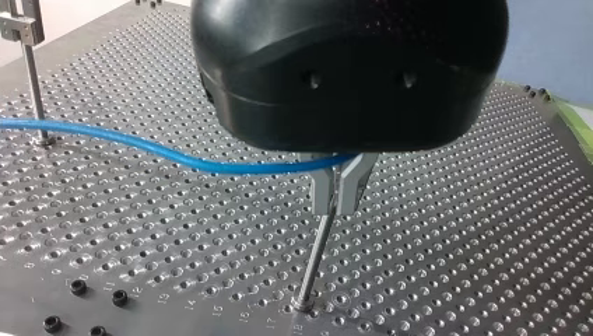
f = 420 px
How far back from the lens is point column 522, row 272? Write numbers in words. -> Forty centimetres.
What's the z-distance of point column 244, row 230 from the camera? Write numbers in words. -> Thirty-eight centimetres.
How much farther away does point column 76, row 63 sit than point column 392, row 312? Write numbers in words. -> Twenty-three centimetres.
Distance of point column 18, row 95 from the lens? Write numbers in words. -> Forty-eight centimetres.
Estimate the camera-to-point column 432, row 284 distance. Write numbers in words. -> Thirty-eight centimetres.
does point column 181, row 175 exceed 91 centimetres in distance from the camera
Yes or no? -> No.
